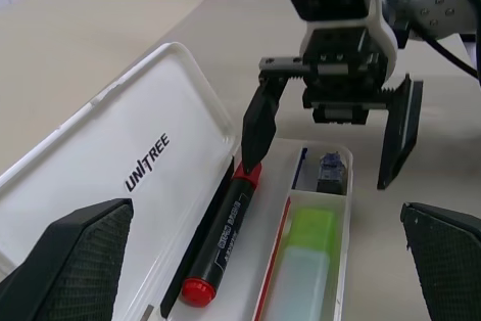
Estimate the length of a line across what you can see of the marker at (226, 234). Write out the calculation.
Real span ≈ 1.6 cm
Edge pixels: (210, 227), (235, 239)
Span in pixels = sqrt((235 - 210)^2 + (239 - 227)^2) = 28 px
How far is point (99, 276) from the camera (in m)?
0.080
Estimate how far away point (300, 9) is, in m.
0.218
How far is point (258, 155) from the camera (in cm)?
25.7
